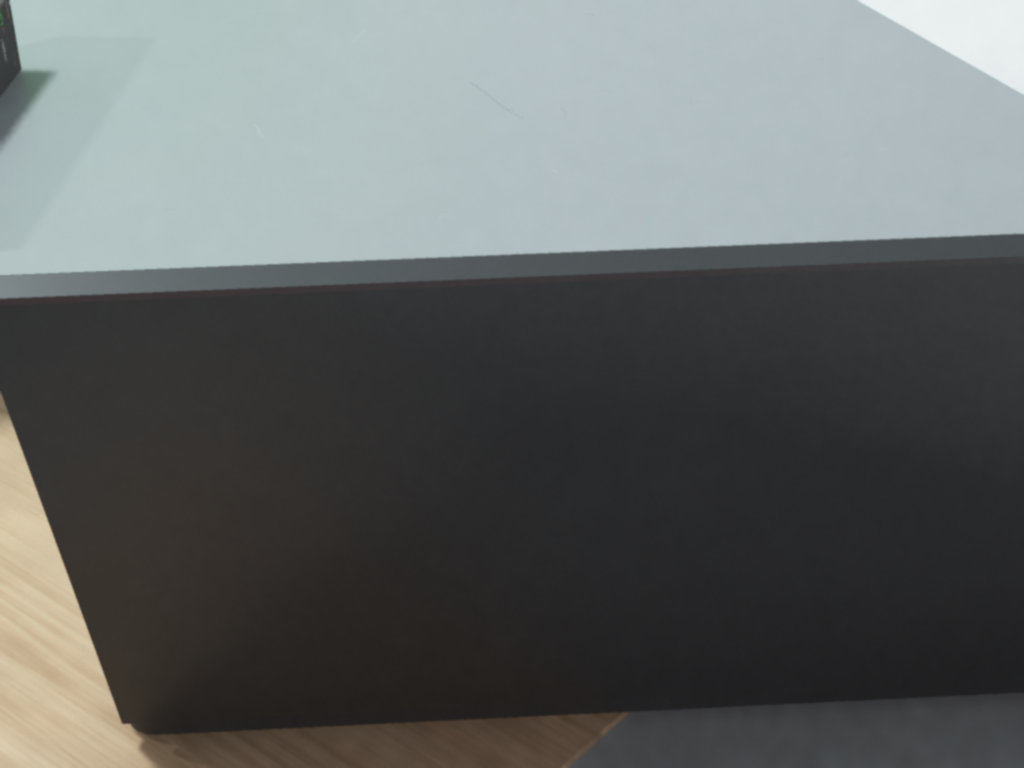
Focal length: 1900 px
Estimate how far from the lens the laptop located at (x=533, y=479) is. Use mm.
445

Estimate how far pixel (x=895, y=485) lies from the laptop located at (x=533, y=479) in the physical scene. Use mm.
88

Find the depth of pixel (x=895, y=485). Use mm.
456

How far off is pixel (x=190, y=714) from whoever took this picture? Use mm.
531

